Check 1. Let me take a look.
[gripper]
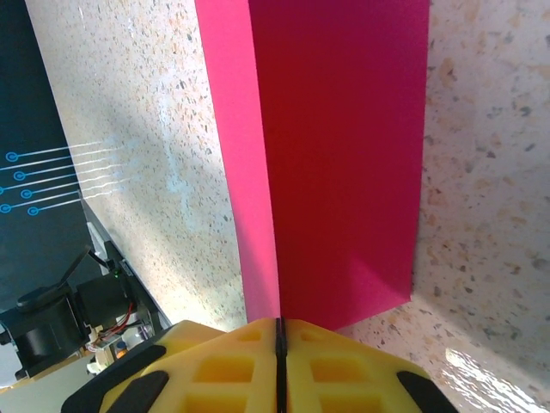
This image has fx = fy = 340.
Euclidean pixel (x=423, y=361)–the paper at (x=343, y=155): 73 millimetres.
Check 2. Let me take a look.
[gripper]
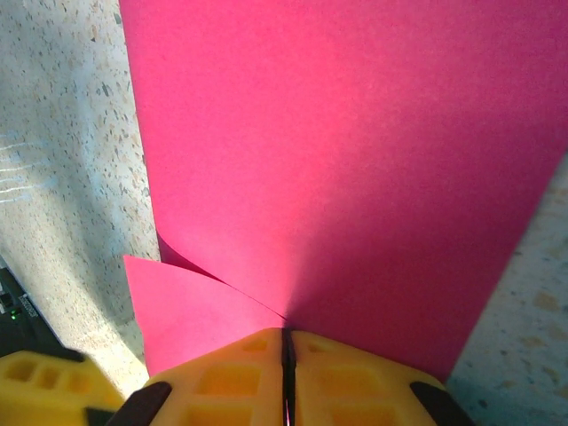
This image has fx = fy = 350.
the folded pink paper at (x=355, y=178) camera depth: 66 millimetres.
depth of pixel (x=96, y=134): 137 millimetres.
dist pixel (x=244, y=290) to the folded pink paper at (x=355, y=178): 52 millimetres.
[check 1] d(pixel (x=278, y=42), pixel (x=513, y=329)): 84 millimetres.
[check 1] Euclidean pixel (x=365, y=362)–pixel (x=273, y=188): 40 millimetres.
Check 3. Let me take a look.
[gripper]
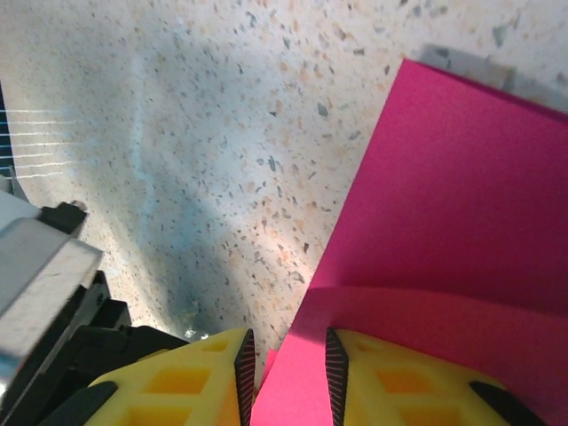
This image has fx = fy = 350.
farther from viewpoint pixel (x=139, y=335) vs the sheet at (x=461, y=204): Pixel (x=139, y=335).
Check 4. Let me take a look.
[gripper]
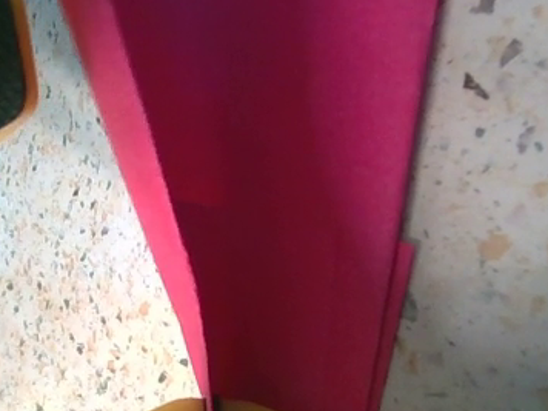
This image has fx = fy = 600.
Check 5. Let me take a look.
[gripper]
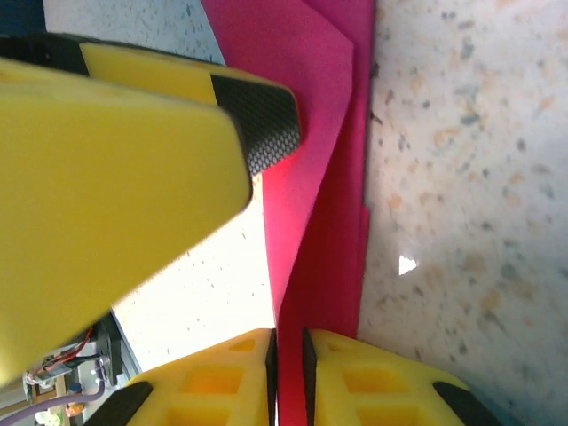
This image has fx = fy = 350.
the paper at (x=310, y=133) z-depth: 88 millimetres.
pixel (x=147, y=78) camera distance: 88 millimetres.
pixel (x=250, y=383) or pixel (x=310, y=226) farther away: Pixel (x=310, y=226).
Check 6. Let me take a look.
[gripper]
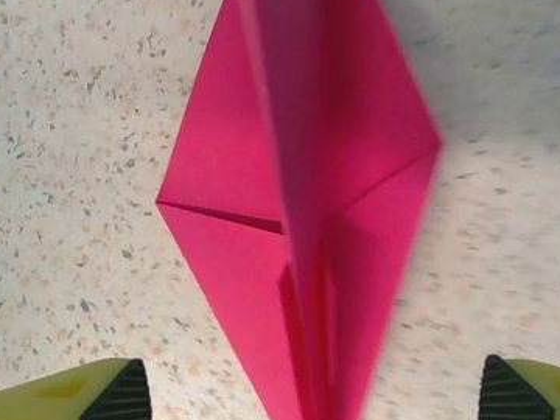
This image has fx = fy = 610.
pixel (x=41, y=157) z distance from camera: 250 millimetres.
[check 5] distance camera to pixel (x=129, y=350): 316 millimetres.
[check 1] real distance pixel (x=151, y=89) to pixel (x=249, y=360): 195 millimetres.
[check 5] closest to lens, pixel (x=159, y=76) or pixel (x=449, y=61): Pixel (x=449, y=61).
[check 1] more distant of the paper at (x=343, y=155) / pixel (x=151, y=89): Pixel (x=151, y=89).
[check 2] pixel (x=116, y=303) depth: 183 millimetres.
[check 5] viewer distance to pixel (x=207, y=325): 167 millimetres.
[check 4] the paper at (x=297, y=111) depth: 89 millimetres.
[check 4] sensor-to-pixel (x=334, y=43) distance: 85 millimetres.
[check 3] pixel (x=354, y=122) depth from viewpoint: 90 millimetres.
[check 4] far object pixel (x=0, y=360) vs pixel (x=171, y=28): Pixel (x=0, y=360).
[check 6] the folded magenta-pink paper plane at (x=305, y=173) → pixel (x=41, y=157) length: 116 millimetres.
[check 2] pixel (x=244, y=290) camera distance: 101 millimetres.
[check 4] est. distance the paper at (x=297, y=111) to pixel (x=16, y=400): 132 millimetres.
